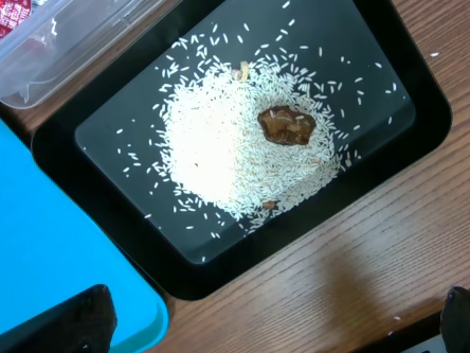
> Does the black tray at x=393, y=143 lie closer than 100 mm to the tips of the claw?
No
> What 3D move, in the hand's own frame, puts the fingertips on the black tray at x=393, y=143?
Right by 98 mm / down by 23 mm / forward by 206 mm
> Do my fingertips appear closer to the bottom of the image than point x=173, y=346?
No
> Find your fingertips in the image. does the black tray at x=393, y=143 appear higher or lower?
Higher
